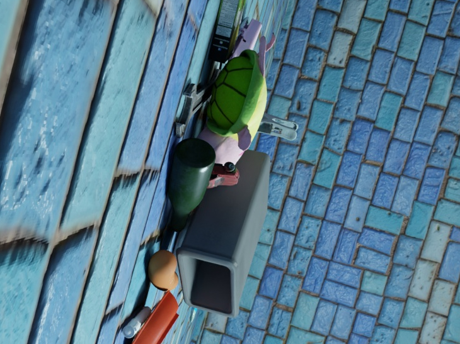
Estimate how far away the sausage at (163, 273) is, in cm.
86.5
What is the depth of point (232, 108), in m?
0.828
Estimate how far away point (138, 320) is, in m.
0.837
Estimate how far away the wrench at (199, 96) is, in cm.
84.4
